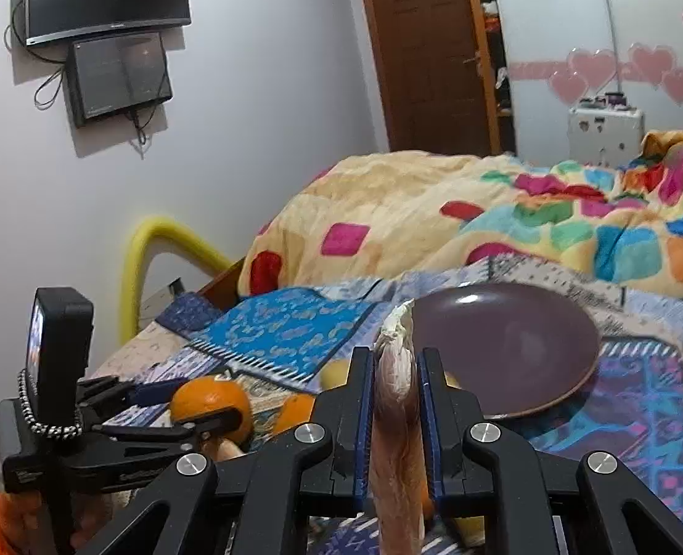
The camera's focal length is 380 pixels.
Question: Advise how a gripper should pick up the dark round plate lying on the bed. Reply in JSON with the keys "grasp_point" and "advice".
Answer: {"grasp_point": "rim", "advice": "Pinch the rim firmly from the side, then lift slowly and keep it level."}

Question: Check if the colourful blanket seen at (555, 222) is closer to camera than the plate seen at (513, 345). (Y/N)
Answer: N

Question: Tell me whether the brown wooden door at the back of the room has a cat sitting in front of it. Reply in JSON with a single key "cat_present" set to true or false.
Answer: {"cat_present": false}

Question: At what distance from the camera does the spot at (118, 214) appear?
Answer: It's about 1189 millimetres away.

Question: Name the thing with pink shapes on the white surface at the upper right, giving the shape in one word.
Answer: hearts

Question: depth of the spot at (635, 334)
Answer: Roughly 261 millimetres from the viewpoint.

